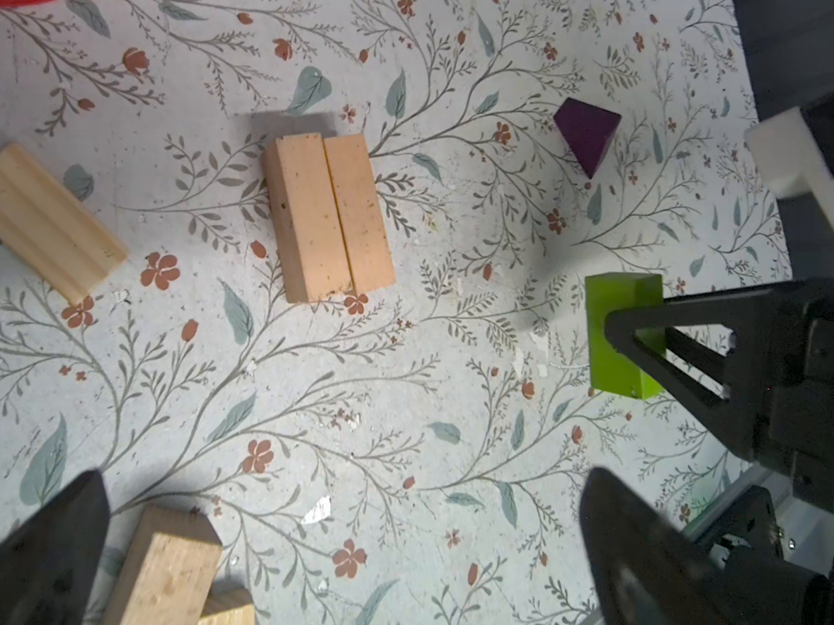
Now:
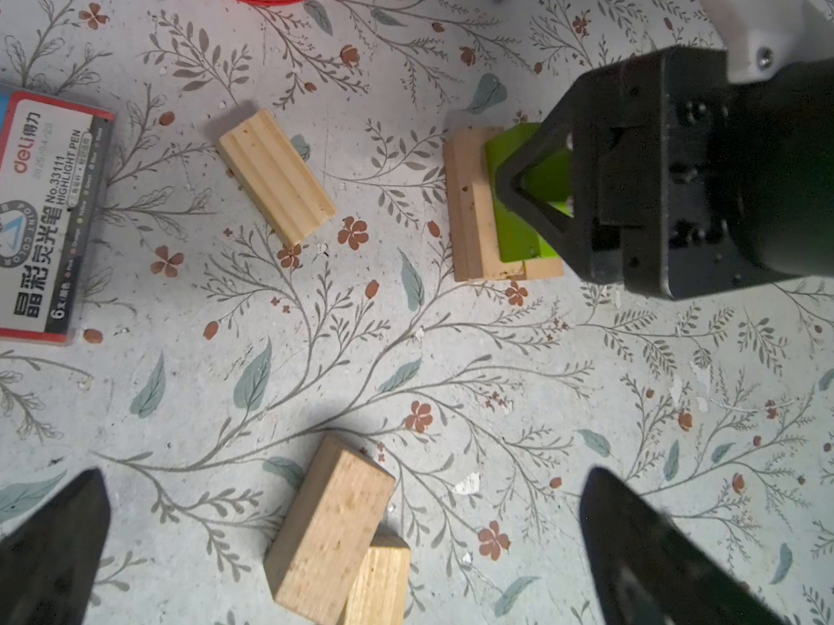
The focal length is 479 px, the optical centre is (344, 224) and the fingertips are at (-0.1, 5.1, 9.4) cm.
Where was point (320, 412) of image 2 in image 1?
[138, 482]
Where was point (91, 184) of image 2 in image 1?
out of view
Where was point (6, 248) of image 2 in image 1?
out of view
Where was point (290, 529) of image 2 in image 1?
out of view
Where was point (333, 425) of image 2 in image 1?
[155, 492]
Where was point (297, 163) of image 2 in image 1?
[69, 205]
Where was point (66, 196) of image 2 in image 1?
out of view
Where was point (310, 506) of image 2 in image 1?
[121, 604]
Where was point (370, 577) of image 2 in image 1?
out of view
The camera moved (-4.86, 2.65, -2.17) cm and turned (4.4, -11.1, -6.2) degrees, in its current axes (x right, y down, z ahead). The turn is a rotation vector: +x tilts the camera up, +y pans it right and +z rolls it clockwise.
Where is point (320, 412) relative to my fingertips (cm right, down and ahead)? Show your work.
Match in image 1: (138, 482)
Lens distortion: small
Corrected for the turn = (138, 482) rotated by (-4.4, 11.1, 6.2) degrees = (207, 493)
Shift in x = 207 - 320 = -113 px
Pixels from centre = 207 - 344 = -137 px
Depth = (focal length × move right - pixels from centre × move ahead) / shift = (479 × (-4.86) - (-137) × (-2.17)) / (-113) = (-2327.94 - 297.29) / (-113) = -2625.23 / (-113) = 23.2 cm
Right of the camera ≈ -1.2 cm
Down from the camera ≈ 8.5 cm
From the fingertips = (right, down, depth) - fingertips = (-1.2, 8.5, 23.2) - (-0.1, 5.1, 9.4) = (-1.1, 3.4, 13.8) cm
Would the fingertips close on that exact spot? no
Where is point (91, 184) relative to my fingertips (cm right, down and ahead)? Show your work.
Match in image 1: out of view, so can't triangulate
Depth ≈ 20.2 cm
Right of the camera = (x - centre x) × depth / focal length = (91 - 344) × 20.2 / 479 = -10.7 cm
Down from the camera = (y - centre y) × depth / focal length = (184 - 224) × 20.2 / 479 = -1.7 cm
From the fingertips = (right, down, depth) - fingertips = (-10.7, -1.7, 20.2) - (-0.1, 5.1, 9.4) = (-10.6, -6.8, 10.8) cm
Would the fingertips close on that exact spot? no
